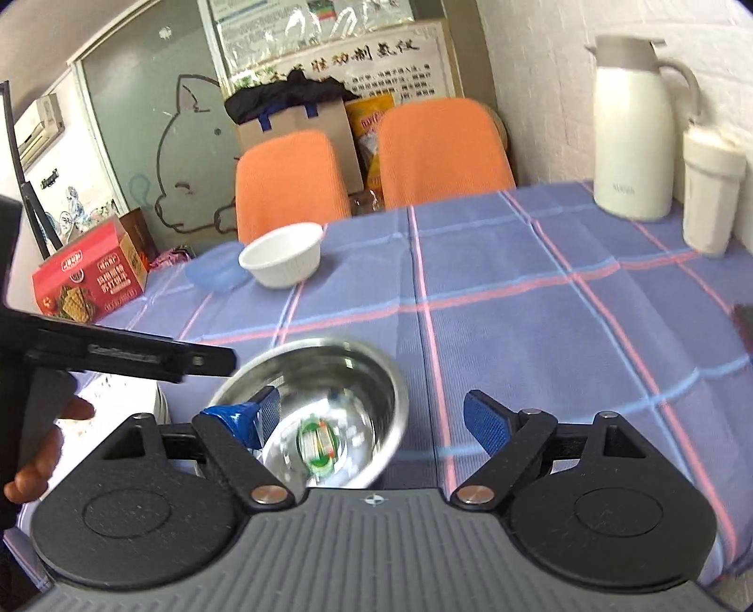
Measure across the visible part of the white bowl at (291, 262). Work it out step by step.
Actual span ~ 9.6 cm
Opposite edges: (252, 273), (322, 238)
Span in pixels = sqrt((322 - 252)**2 + (273 - 238)**2) = 78 px
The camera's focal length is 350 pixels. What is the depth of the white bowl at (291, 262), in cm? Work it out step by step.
Distance from the camera = focal length * actual span / span in pixels = 350 * 9.6 / 78 = 43.1 cm
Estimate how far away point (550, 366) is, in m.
0.237
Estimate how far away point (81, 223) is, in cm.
157.1
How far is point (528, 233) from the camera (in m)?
0.405
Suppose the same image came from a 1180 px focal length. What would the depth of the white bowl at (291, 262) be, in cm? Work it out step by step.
Distance from the camera = focal length * actual span / span in pixels = 1180 * 9.6 / 78 = 145.2 cm
